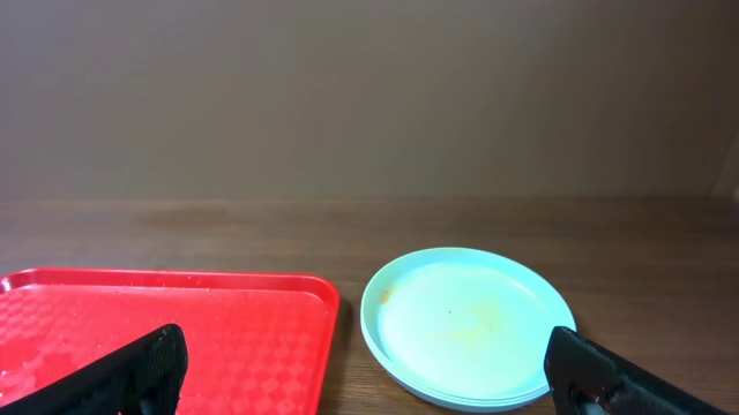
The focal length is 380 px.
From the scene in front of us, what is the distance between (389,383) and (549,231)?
327 mm

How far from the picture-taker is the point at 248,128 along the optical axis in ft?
1.923

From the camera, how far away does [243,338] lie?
345 mm

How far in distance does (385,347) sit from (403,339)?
0.062ft

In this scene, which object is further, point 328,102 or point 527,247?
point 328,102

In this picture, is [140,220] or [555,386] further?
[140,220]

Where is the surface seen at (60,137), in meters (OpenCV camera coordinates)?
(-0.508, -0.114, 0.617)

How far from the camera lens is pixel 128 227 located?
1.837ft

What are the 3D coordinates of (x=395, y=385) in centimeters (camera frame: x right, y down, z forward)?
(2.3, 14.3, 29.7)

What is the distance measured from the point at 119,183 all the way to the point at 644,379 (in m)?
0.757

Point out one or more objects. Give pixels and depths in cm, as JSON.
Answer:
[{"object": "plates", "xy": [469, 323], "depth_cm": 34.4}]

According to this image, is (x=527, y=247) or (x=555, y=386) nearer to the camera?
(x=555, y=386)

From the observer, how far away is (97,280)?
0.426 meters

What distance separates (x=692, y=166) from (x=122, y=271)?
798mm

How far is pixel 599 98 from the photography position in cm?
52.9

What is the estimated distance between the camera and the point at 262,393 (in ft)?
0.953

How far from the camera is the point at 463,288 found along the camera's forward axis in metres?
0.382

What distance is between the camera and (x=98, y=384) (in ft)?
0.213
